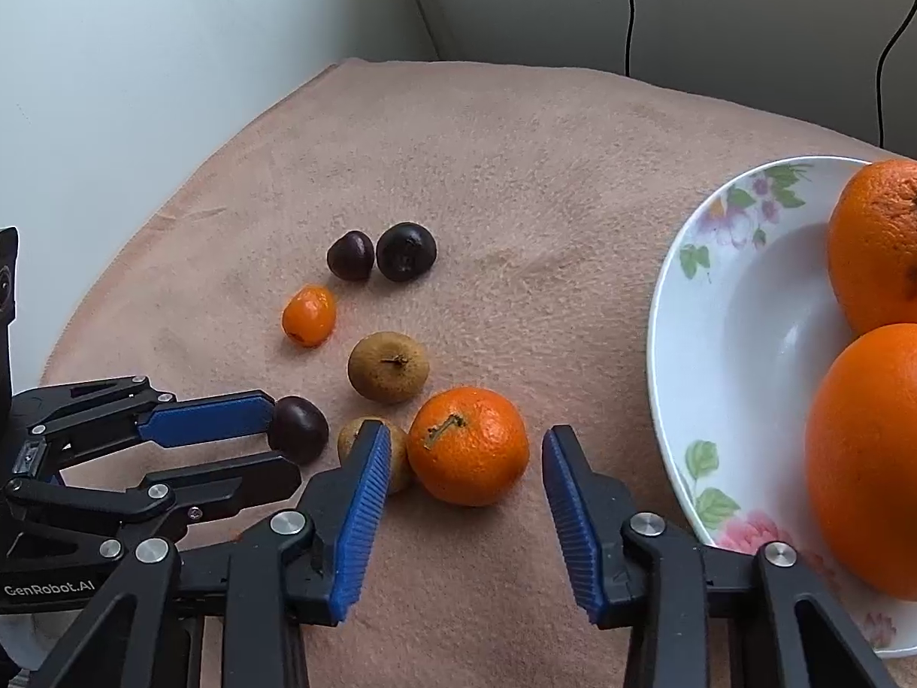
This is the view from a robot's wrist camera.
Determine the physical width of the mandarin seen at 468,446. Answer in cm. A rough figure will do. Answer in JSON.
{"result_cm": 4}

The cloth seen at 534,183 and the mandarin seen at 468,446: which of them is farther from the lens? Answer in JSON.
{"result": "cloth"}

Find the depth of the plate seen at 707,325. Answer in cm. A rough figure will do. Answer in JSON.
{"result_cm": 13}

